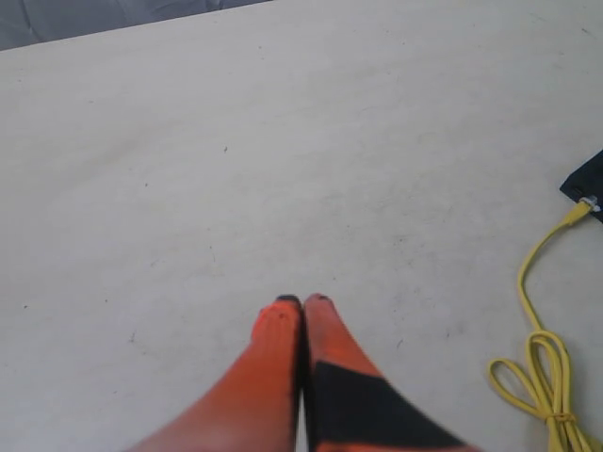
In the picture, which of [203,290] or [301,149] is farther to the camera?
[301,149]

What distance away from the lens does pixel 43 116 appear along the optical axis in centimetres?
49.6

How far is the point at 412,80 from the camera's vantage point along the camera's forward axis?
1.714 feet

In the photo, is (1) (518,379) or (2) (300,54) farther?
(2) (300,54)

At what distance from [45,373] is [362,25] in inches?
19.46

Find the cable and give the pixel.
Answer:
(523,282)

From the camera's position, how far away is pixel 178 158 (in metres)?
0.46

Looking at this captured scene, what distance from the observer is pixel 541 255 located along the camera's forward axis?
0.40m

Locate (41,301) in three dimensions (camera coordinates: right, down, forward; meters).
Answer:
(-0.209, 0.078, 0.379)

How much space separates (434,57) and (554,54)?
13.8 cm

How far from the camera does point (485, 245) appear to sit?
15.91 inches

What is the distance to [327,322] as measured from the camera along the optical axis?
10.0 centimetres

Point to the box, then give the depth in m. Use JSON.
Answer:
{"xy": [589, 179], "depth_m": 0.400}

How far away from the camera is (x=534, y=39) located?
559mm

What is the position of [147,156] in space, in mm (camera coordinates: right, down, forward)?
(-152, -48, 464)

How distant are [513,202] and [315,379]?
0.40 meters

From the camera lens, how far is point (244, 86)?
52.0 centimetres

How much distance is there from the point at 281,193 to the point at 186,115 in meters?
0.15
